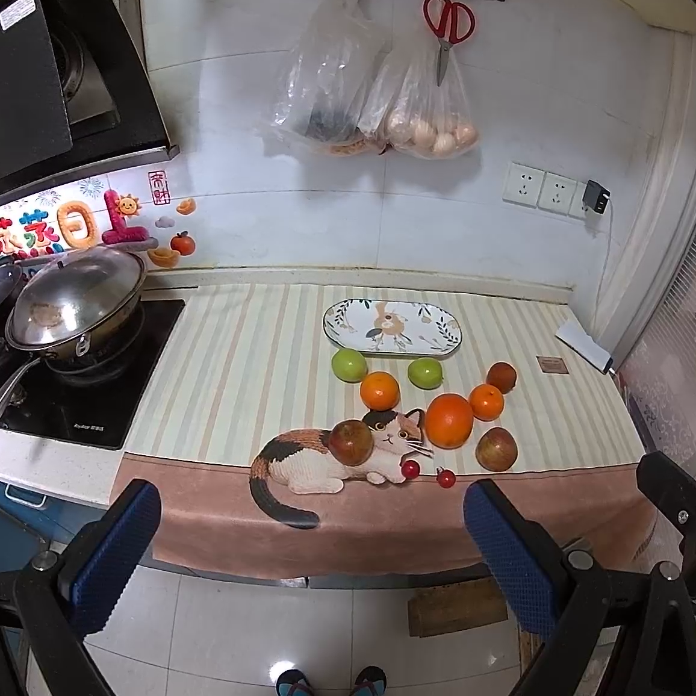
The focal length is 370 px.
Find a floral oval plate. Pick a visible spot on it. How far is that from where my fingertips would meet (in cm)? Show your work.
Where the fingertips would meet: at (310, 469), depth ≈ 13.1 cm
Floral oval plate: at (360, 324), depth ≈ 74.4 cm
Forward = object depth − fingertip depth = 74.4 − 13.1 = 61.3 cm
Right of the fingertips ≈ 10.0 cm
Down from the fingertips ≈ -13.4 cm
Distance = √(forward² + right² + down²) = √(61.3² + 10.0² + (-13.4)²) = 63.5 cm
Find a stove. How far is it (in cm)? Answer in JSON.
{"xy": [89, 411], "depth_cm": 60.4}
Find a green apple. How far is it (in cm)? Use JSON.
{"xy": [350, 368], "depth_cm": 62.6}
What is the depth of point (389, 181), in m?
0.664
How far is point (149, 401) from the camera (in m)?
0.626
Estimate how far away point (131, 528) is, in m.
0.091
